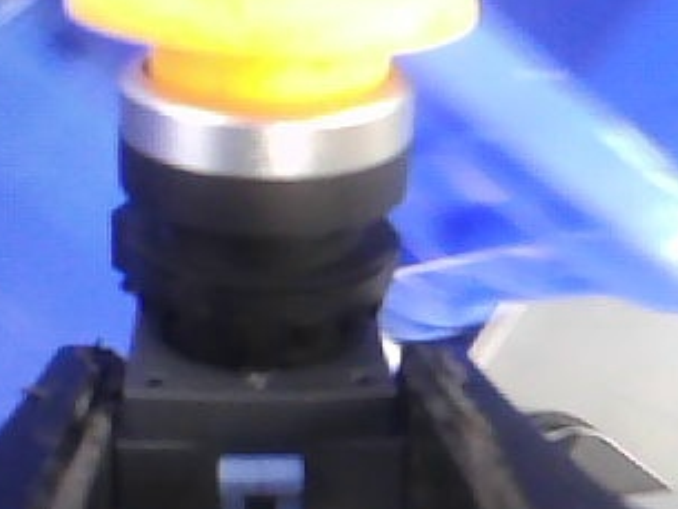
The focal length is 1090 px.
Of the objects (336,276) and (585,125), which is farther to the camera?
(585,125)

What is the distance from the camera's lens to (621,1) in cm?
35.7

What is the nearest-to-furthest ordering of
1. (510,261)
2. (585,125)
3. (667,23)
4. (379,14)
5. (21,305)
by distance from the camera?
(379,14) < (585,125) < (510,261) < (21,305) < (667,23)

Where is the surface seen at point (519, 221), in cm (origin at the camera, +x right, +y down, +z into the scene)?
(3.2, -0.6, 20.2)

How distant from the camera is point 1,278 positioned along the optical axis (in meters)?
0.282

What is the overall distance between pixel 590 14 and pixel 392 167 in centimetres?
26.2

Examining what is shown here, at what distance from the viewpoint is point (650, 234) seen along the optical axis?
172mm

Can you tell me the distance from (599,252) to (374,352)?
0.259 ft

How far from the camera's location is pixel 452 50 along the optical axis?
0.547 ft

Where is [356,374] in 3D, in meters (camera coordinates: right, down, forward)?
(0.002, 0.012, 0.115)

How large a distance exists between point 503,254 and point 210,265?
0.118 m

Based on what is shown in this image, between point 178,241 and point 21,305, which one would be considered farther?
point 21,305

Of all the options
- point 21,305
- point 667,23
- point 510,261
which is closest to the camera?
point 510,261

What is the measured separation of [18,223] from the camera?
0.926ft

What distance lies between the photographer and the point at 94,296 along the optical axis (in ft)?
0.936

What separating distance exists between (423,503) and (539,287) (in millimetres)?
136

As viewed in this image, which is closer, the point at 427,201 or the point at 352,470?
the point at 352,470

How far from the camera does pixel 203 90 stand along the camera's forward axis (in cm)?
10.5

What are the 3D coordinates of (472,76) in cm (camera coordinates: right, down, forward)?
(2.0, -2.7, 16.7)

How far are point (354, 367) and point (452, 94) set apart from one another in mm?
64

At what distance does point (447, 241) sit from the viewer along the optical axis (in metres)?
0.236

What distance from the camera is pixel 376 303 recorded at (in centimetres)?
11.7
